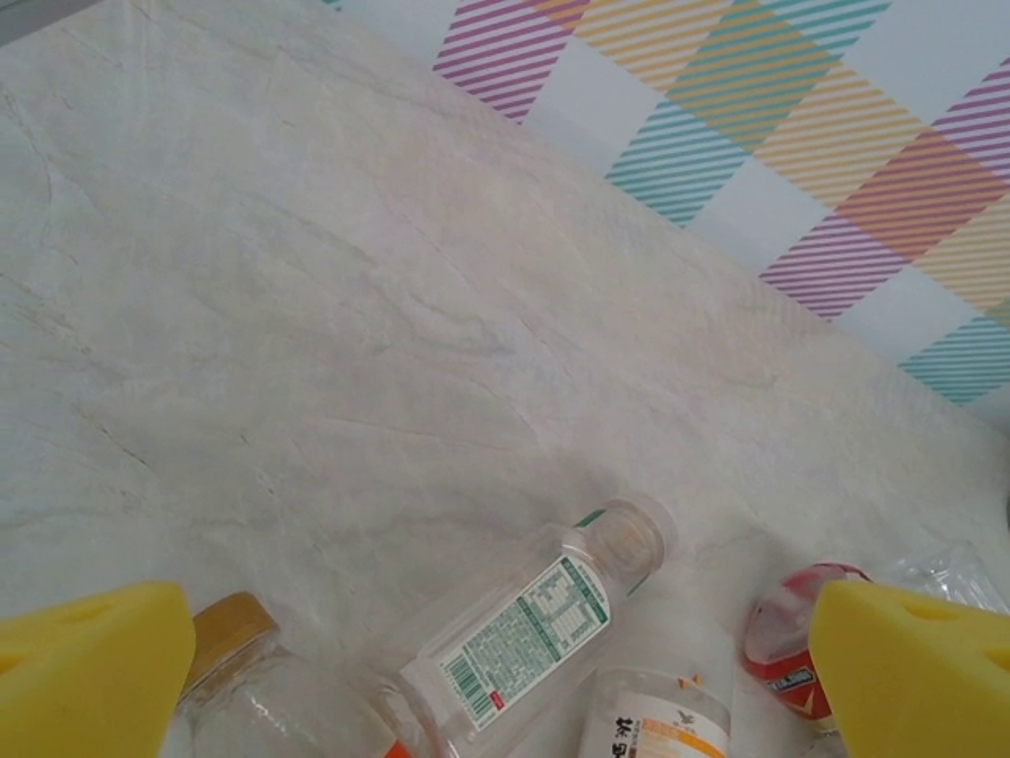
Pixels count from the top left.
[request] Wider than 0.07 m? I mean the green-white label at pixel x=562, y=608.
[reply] No.
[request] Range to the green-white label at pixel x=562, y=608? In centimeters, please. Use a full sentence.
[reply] The range from the camera to the green-white label at pixel x=562, y=608 is 23.6 cm.
